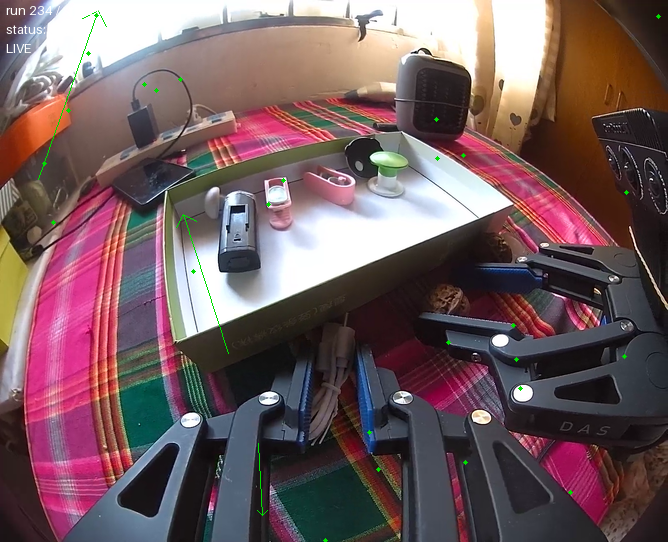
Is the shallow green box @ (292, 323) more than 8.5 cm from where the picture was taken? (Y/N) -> Y
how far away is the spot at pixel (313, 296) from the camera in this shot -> approx. 11.2 cm
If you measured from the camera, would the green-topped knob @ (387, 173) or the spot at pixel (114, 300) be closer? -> the spot at pixel (114, 300)
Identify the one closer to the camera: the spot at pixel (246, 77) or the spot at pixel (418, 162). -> the spot at pixel (418, 162)
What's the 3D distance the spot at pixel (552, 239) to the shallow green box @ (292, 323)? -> approx. 27.1 cm
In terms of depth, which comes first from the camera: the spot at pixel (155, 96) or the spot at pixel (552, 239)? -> the spot at pixel (552, 239)
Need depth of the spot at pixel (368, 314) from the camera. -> approx. 14.3 cm
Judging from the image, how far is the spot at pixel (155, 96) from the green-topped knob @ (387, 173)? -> approx. 50.3 cm
